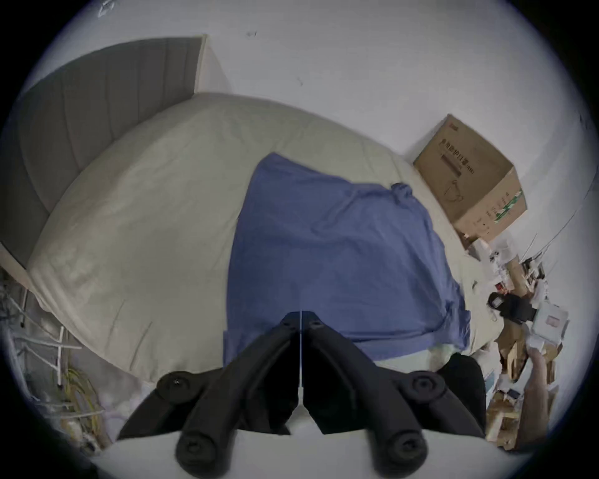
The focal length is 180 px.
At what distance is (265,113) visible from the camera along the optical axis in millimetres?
618

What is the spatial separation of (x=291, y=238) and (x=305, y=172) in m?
0.211

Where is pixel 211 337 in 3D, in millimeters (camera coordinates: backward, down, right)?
(-186, 124, -112)

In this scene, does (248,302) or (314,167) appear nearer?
(248,302)

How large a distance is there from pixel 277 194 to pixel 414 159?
1221 millimetres

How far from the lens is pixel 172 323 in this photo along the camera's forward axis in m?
0.175

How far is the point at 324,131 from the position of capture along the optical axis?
692 mm

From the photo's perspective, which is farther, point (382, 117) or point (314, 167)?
point (382, 117)

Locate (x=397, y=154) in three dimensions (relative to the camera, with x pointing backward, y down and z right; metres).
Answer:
(-1.012, -0.593, 0.677)

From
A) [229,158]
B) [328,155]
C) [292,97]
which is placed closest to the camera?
[229,158]

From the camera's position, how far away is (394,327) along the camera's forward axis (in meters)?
0.277

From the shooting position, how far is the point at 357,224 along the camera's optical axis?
394 mm

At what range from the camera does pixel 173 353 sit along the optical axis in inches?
6.09

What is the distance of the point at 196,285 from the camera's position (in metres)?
0.214

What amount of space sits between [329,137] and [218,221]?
0.613 meters

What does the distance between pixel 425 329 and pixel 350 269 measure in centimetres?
23.8

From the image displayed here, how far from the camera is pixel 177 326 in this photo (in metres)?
0.175

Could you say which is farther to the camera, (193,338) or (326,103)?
(326,103)

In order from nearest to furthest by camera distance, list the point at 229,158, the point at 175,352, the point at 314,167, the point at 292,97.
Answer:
the point at 175,352 < the point at 229,158 < the point at 314,167 < the point at 292,97

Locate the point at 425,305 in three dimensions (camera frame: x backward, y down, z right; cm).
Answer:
(-33.3, 15.3, 29.6)

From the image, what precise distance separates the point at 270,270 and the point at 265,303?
2.06 inches

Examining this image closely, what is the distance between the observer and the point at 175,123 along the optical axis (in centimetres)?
40.7

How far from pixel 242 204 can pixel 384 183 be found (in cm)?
51.9
